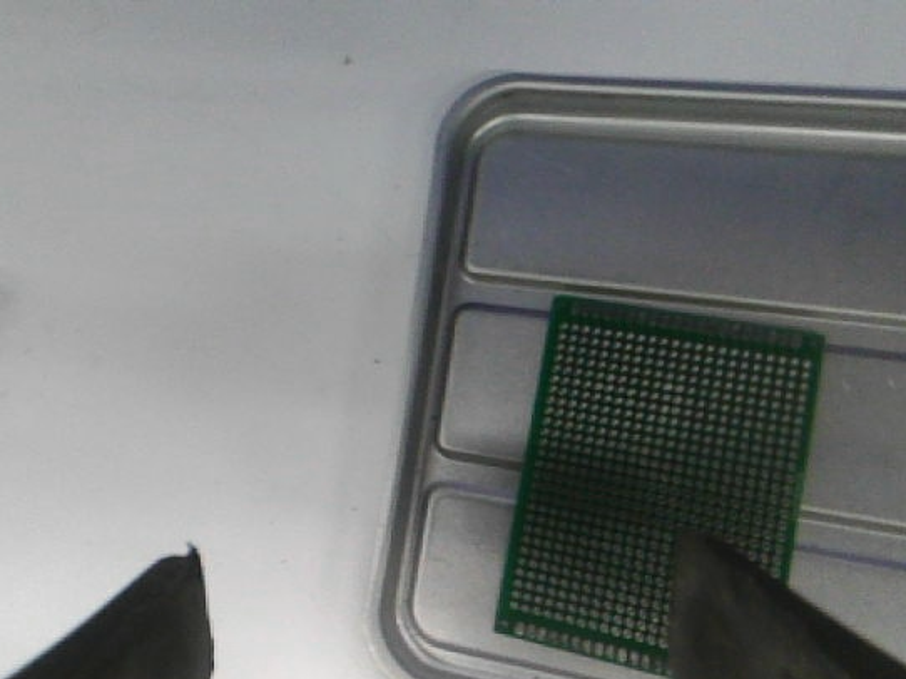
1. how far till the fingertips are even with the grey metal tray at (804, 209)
Approx. 9.5 cm
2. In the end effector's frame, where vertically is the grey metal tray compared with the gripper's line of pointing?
Up by 4.1 cm
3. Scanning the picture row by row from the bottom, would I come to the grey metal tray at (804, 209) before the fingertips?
No
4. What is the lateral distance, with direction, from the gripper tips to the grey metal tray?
Right by 8.4 cm
